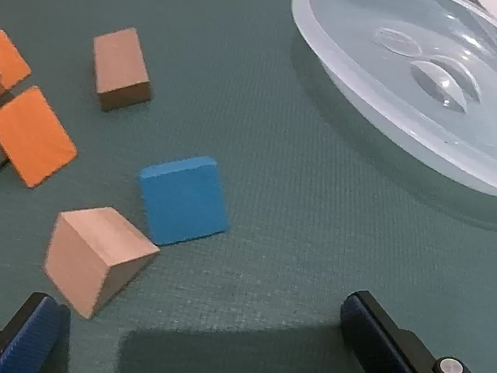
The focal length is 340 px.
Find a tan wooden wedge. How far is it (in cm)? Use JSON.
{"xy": [97, 260], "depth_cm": 10.5}
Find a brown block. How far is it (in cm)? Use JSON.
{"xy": [121, 69], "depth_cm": 16.6}
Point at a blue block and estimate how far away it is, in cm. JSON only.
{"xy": [184, 198], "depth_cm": 12.6}
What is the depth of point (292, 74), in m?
0.180
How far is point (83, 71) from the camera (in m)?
0.188
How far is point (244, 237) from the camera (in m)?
0.128
